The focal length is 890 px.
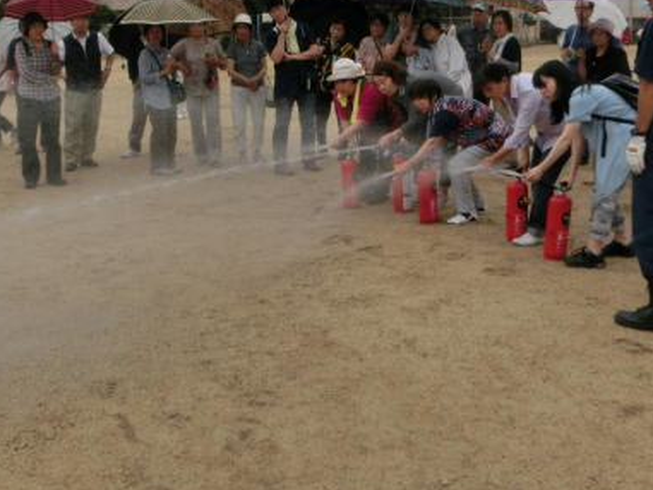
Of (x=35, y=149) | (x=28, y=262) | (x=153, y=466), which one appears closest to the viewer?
(x=153, y=466)

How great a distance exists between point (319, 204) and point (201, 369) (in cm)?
412

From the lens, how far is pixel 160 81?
1018 cm

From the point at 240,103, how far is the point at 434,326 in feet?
20.1

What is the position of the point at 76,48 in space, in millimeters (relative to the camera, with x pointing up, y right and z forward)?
(2288, -2924, 10114)

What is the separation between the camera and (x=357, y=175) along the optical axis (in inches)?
345

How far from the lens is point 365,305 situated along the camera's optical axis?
5666 millimetres

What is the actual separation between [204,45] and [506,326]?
6.36 m

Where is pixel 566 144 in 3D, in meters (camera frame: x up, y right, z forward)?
(0.74, 1.76, 6.52)

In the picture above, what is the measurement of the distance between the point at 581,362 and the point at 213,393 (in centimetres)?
192

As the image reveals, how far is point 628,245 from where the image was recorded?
6.85m

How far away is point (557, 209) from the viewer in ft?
21.8

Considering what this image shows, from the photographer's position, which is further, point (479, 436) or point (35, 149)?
point (35, 149)

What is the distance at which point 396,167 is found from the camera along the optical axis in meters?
8.10

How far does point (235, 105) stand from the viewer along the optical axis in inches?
423

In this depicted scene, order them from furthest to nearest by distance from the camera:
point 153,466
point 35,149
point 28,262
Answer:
1. point 35,149
2. point 28,262
3. point 153,466

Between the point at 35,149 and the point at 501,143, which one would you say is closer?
the point at 501,143

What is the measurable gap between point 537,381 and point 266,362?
1388 millimetres

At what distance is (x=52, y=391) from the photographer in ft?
14.6

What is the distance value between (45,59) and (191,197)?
2.27m

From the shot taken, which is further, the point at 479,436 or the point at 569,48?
the point at 569,48

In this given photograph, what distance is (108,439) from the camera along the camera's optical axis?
395 cm

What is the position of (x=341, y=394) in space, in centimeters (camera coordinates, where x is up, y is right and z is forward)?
(-71, 7, 438)
